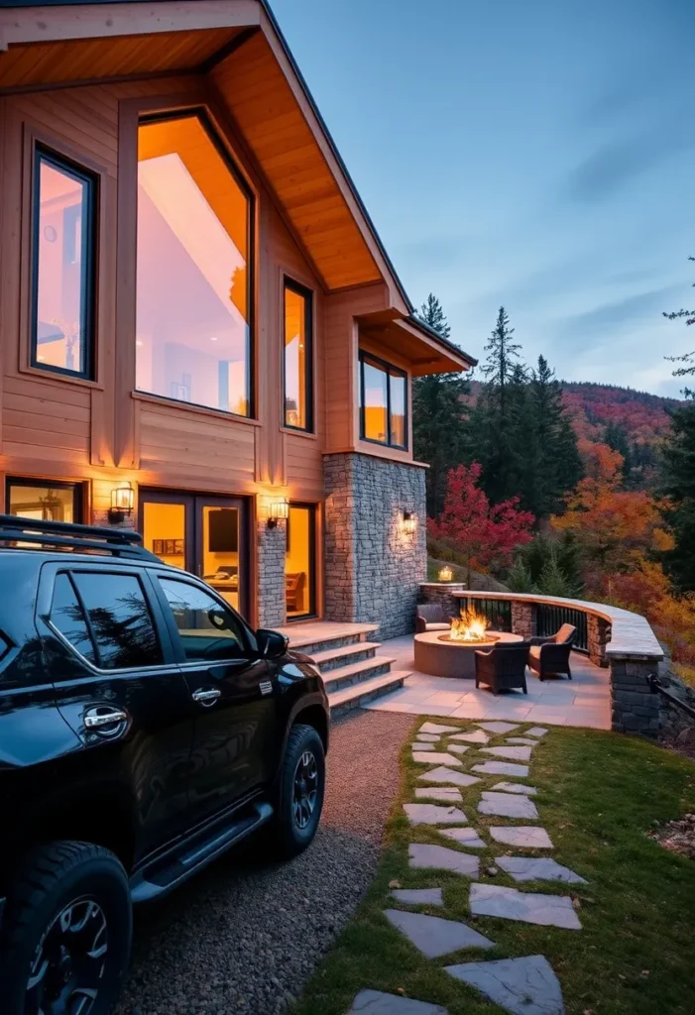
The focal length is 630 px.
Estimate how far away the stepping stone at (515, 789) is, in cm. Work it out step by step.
Endpoints: (492, 785), (536, 791)
Real size ≈ 36.2 cm
Size in the image = √((536 − 492)² + (791 − 785)²) = 44 px
Distance = focal length × real size / size in the image = 630 × 36.2 / 44 = 518.3 cm
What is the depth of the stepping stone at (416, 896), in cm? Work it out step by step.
Endpoints: (391, 895), (442, 895)
Real size ≈ 27.7 cm
Size in the image = 442 − 391 = 51 px
Distance = focal length × real size / size in the image = 630 × 27.7 / 51 = 342.2 cm
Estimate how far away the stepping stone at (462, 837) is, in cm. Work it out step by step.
Endpoints: (438, 830), (486, 846)
Real size ≈ 34.0 cm
Size in the image = √((486 − 438)² + (846 − 830)²) = 51 px
Distance = focal length × real size / size in the image = 630 × 34.0 / 51 = 420.0 cm
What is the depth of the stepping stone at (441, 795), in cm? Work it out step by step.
Endpoints: (414, 793), (462, 796)
Real size ≈ 38.1 cm
Size in the image = √((462 − 414)² + (796 − 793)²) = 48 px
Distance = focal length × real size / size in the image = 630 × 38.1 / 48 = 500.1 cm
